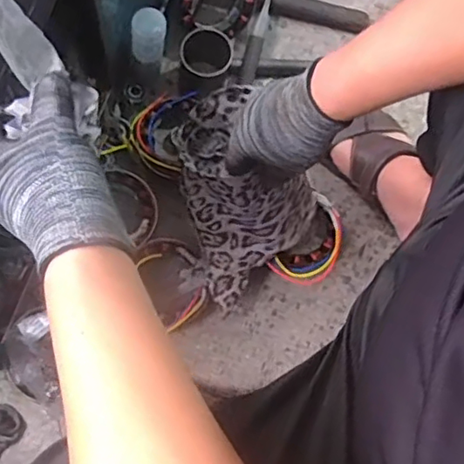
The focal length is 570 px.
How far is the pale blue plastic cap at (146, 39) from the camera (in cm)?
75.7
